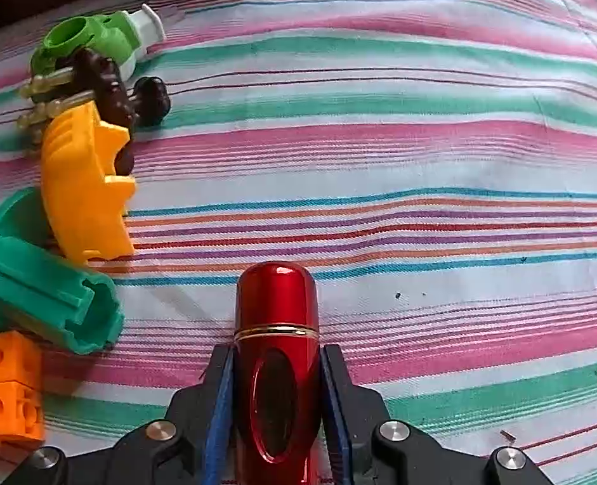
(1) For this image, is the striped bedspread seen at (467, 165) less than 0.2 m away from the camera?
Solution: yes
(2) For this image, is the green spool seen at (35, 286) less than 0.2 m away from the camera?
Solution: yes
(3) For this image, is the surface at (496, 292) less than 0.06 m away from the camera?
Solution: no
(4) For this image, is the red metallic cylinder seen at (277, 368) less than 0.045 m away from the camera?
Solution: no
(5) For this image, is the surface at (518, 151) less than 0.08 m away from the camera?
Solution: no
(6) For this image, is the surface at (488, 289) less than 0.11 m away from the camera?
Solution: no
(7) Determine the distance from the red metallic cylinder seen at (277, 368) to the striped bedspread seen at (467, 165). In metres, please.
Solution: 0.118 m
